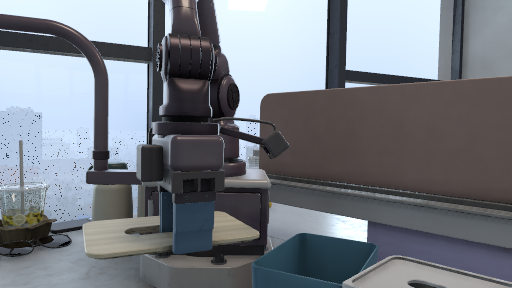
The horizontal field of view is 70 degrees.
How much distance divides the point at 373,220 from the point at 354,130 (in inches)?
6.96

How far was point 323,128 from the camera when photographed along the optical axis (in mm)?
778

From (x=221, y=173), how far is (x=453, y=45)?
3.569m

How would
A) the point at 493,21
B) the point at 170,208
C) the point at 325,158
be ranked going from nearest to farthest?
the point at 170,208
the point at 325,158
the point at 493,21

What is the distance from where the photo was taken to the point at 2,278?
616mm

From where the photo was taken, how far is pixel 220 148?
356mm

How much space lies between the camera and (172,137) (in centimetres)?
34.1

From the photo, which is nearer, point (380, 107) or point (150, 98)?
point (380, 107)

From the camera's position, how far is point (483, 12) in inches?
123.78

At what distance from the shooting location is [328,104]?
769mm

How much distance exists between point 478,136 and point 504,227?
0.465 feet

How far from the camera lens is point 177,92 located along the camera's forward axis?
0.360 meters

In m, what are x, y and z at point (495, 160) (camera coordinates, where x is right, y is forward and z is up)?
(0.369, 0.567, -0.025)

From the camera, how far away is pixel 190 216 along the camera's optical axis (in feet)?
1.168

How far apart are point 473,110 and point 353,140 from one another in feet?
0.706

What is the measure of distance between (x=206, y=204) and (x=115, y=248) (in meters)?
0.094

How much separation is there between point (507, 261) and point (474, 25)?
3.277 meters

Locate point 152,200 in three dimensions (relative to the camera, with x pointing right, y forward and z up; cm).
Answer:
(-16.6, 59.2, -9.1)

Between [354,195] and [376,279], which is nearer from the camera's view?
[376,279]

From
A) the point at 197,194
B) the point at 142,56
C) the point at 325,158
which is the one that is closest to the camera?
the point at 197,194

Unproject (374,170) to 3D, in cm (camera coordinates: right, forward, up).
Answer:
(22.6, 70.2, -5.0)

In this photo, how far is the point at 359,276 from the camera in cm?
37.0

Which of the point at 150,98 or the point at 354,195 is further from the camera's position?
the point at 150,98
